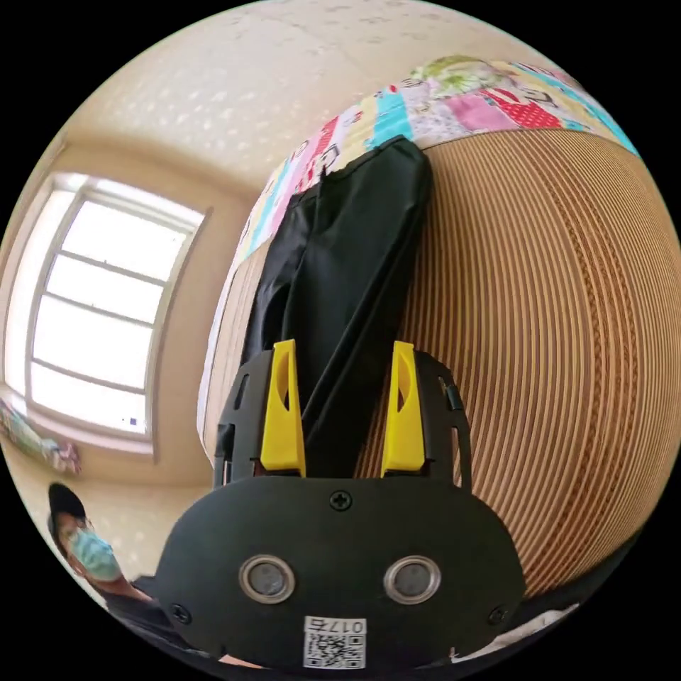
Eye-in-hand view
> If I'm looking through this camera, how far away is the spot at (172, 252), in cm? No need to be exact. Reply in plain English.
The spot at (172, 252) sits 97 cm from the camera.
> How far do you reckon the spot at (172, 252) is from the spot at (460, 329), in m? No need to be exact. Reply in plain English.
Between the spot at (172, 252) and the spot at (460, 329), the distance is 1.64 m.
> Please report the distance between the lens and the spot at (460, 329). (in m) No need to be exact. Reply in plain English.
Along the camera's viewing axis, the spot at (460, 329) is 0.14 m out.
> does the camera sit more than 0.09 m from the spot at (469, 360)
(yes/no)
Yes
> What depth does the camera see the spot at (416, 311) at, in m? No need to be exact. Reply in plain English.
The spot at (416, 311) lies at roughly 0.17 m from the camera.
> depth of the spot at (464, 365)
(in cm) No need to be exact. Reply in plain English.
The spot at (464, 365) lies at roughly 13 cm from the camera.
